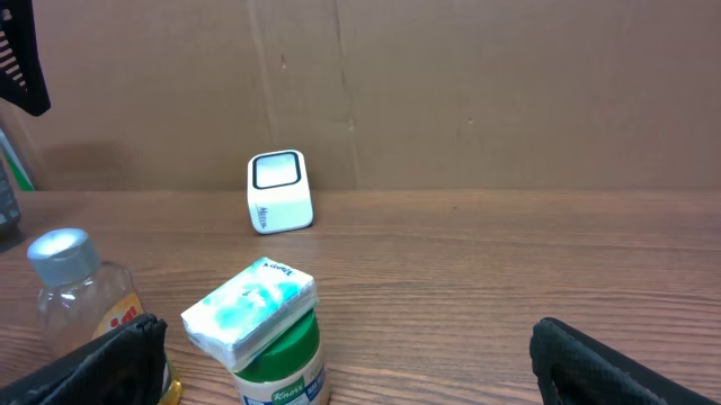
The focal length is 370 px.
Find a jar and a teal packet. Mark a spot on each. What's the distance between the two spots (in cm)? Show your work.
Jar: pixel (282, 380), depth ≈ 23.4 cm
Teal packet: pixel (254, 307), depth ≈ 22.5 cm
Offset in the image plane ≈ 5.2 cm
Depth offset = 23.4 - 22.5 = 0.9 cm
Total distance = sqrt(offset in the image plane^2 + depth offset^2) = sqrt(5.2^2 + 0.9^2) = 5.3 cm
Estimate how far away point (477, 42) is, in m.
0.514
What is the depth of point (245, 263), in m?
0.473
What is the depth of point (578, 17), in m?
0.472
